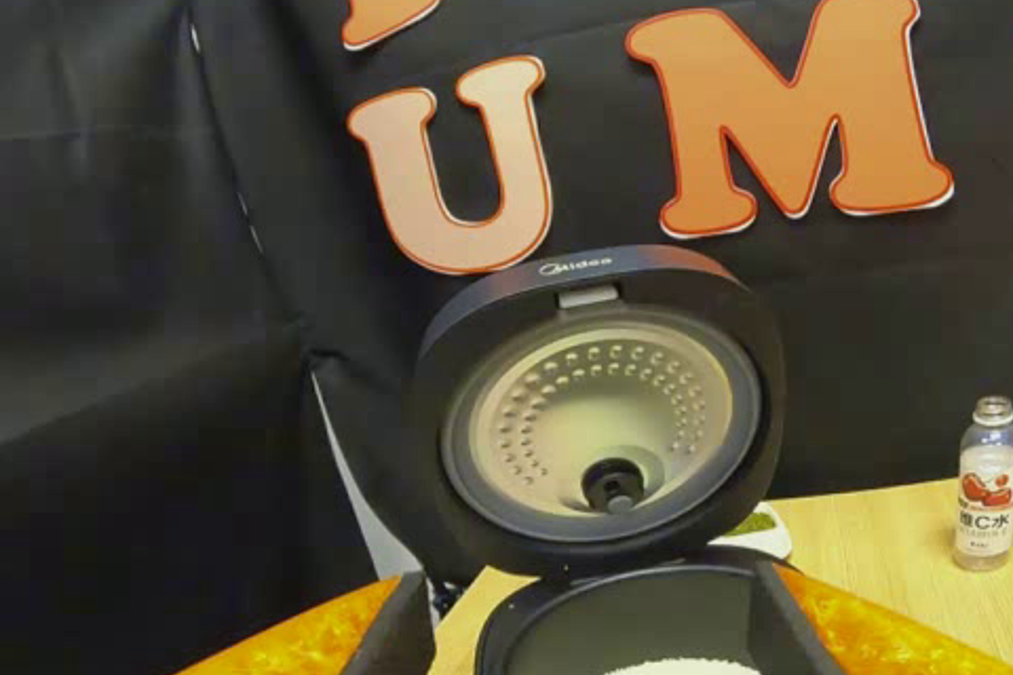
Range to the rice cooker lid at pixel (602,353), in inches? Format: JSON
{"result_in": 15.5}
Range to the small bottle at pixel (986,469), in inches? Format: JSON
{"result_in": 21.3}
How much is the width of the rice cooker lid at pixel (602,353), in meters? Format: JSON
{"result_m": 0.240}
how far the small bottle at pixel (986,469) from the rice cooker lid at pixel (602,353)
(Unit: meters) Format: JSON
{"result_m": 0.429}
